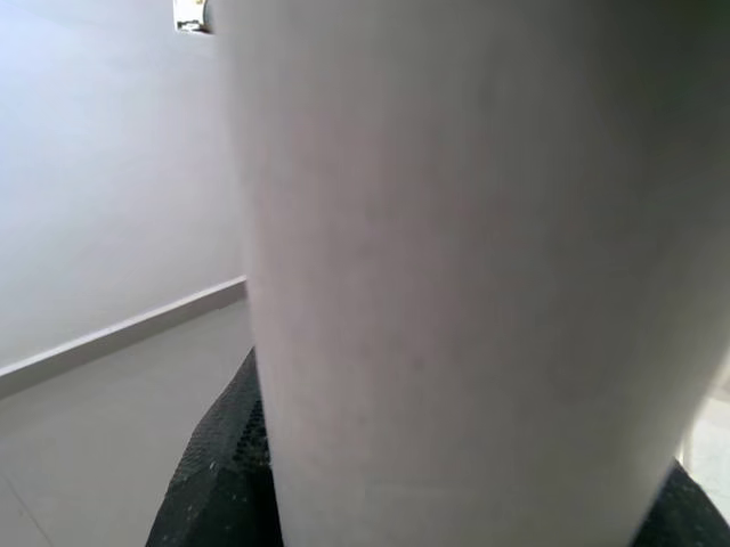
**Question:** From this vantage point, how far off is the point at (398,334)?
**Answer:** 59 millimeters

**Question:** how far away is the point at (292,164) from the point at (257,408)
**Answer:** 36 millimeters

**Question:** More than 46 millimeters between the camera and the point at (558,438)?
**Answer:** yes

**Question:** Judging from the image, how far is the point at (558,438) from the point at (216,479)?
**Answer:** 44 millimeters

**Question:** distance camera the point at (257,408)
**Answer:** 69 millimeters

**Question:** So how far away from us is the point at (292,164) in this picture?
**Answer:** 57 millimeters

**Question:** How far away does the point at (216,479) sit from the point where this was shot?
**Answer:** 61 millimeters

